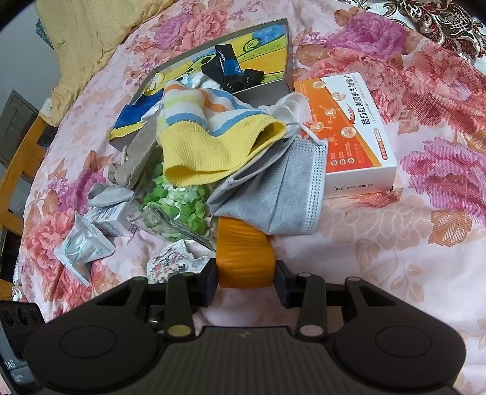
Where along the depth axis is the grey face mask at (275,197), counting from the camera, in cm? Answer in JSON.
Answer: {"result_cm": 16.4}
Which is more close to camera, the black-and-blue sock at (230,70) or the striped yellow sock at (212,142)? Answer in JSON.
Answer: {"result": "striped yellow sock"}
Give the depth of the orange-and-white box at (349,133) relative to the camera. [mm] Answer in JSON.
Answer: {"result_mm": 165}
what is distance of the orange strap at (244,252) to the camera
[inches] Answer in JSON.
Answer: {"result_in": 5.3}
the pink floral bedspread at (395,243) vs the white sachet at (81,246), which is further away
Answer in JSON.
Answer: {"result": "white sachet"}
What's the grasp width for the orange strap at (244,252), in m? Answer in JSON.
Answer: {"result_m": 0.035}
